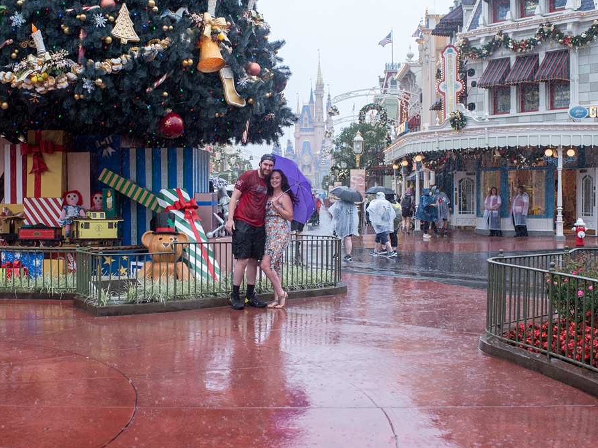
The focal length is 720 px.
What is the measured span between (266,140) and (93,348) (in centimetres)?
845

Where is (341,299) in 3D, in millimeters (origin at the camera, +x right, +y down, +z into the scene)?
(598, 1060, 10186)

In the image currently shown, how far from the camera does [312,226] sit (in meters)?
34.3

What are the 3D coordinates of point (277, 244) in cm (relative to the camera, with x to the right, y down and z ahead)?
(-27, 26, 894)

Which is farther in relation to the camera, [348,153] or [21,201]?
[348,153]

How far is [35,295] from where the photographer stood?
9646 millimetres

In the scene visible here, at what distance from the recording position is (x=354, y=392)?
5.29 meters

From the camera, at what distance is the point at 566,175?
2872 centimetres

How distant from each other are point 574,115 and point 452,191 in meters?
7.05

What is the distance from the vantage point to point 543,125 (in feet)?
83.1

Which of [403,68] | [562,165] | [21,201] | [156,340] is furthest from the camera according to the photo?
[403,68]

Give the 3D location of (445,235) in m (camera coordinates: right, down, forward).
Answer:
(5.42, 0.41, 26.90)

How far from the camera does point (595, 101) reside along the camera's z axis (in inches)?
1070

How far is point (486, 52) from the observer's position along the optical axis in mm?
29202

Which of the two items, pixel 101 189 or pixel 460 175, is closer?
pixel 101 189

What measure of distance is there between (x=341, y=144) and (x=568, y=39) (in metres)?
31.1

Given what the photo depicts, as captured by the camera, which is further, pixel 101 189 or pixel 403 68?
pixel 403 68

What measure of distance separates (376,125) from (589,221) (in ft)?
83.6

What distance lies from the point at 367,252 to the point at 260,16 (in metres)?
8.70

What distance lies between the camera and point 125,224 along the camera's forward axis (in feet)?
42.0

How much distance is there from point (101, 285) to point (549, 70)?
23.4m

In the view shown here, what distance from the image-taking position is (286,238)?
901cm

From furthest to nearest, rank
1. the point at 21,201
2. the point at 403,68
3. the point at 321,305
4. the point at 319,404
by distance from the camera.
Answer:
the point at 403,68 → the point at 21,201 → the point at 321,305 → the point at 319,404
